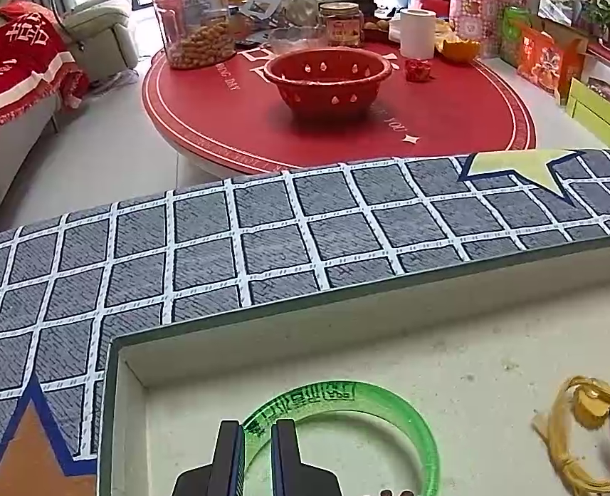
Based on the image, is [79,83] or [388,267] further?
[79,83]

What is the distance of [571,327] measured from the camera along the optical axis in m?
0.183

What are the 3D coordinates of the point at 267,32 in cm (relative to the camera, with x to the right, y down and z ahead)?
(-7.6, -51.6, 95.5)

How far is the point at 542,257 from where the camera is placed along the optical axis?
0.180 meters

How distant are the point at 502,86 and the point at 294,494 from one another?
830 mm

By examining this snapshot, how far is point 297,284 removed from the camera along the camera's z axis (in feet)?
0.711

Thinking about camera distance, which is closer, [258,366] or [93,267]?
[258,366]

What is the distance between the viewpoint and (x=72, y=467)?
146mm

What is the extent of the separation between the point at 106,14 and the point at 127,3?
1.656ft

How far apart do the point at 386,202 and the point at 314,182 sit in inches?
1.92

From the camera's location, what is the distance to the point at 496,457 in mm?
140

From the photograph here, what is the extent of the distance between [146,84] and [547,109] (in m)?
1.665

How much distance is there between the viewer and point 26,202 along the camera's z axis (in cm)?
135.6

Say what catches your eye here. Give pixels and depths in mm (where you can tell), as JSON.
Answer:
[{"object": "shallow cream tray", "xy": [468, 281], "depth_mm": 176}, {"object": "gold cord bracelet", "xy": [571, 466]}, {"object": "red round table", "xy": [255, 128], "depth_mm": 613}, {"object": "green bangle", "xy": [397, 411]}]

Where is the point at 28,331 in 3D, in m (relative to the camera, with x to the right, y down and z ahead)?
(-0.152, 0.041, 0.205)

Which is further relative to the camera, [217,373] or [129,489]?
[217,373]

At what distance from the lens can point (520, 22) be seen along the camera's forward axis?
6.203 feet

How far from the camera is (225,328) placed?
161 millimetres
